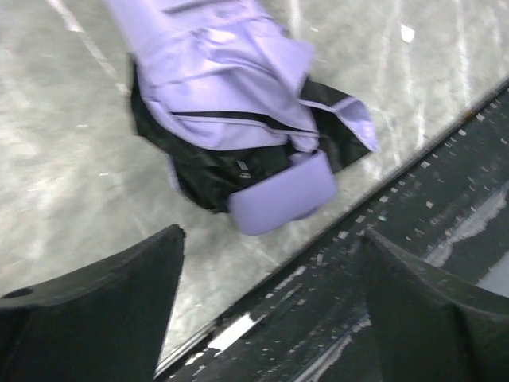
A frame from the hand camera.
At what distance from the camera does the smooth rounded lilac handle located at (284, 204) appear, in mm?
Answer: Approximately 159 millimeters.
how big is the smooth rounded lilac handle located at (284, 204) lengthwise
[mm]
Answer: Approximately 51 millimeters.
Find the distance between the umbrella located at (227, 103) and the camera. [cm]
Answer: Approximately 13.7 centimeters.
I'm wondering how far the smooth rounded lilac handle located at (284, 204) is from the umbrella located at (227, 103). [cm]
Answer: Approximately 5.2 centimeters.
